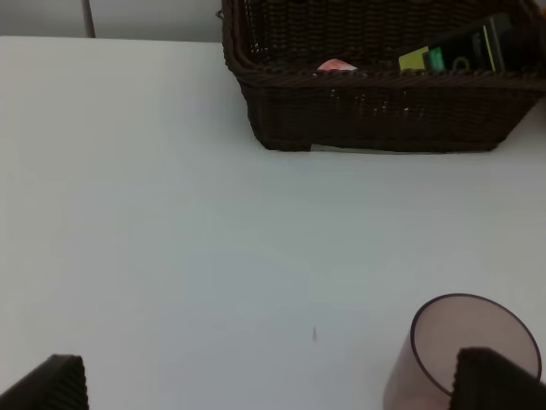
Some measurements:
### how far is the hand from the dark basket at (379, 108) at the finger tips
40.9 centimetres

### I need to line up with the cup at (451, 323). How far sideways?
11.3 centimetres to the right

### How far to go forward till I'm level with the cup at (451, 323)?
18.6 centimetres

